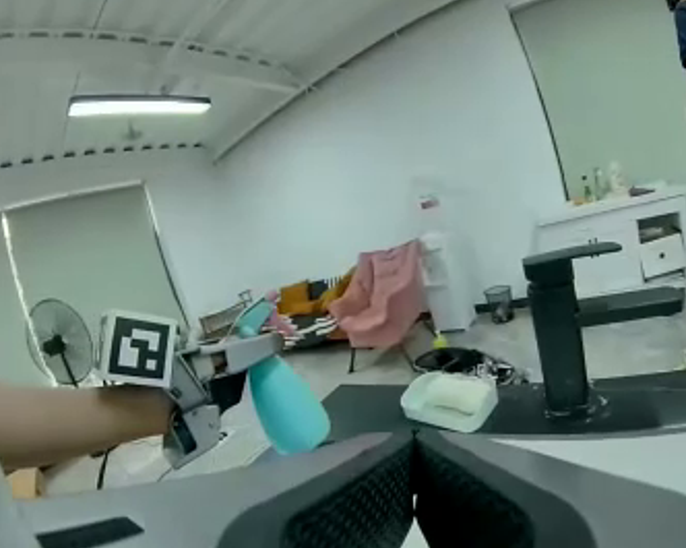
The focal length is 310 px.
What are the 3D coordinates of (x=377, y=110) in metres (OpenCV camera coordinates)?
(0.281, -1.586, 2.817)

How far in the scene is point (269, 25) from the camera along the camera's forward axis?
2.267 m

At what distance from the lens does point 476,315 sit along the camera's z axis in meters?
2.621

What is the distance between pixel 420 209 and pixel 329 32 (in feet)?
6.308

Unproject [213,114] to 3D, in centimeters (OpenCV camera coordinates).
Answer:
(-161.0, -188.4, 352.7)

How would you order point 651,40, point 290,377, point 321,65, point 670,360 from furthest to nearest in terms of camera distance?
point 321,65 → point 651,40 → point 670,360 → point 290,377

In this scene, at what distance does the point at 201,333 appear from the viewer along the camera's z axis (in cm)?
405.7

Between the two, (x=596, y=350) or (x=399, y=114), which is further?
(x=399, y=114)

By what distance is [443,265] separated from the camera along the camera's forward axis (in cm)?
239.9

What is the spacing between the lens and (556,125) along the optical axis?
6.315 ft

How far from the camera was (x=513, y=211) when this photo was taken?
89.62 inches

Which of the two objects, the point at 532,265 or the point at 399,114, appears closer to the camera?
the point at 532,265

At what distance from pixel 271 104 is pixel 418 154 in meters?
1.921

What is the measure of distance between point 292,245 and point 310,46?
7.335ft

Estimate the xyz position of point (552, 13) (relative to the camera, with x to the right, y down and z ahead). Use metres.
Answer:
(1.550, -2.141, 1.686)

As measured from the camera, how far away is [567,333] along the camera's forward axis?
0.895 ft

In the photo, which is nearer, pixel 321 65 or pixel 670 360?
pixel 670 360

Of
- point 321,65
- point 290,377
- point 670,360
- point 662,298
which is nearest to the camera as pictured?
point 662,298

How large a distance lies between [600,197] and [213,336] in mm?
4434

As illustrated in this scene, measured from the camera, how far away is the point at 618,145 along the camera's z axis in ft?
5.486

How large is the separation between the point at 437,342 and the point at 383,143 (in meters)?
1.934

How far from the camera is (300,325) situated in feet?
10.731

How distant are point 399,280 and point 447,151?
1212 millimetres
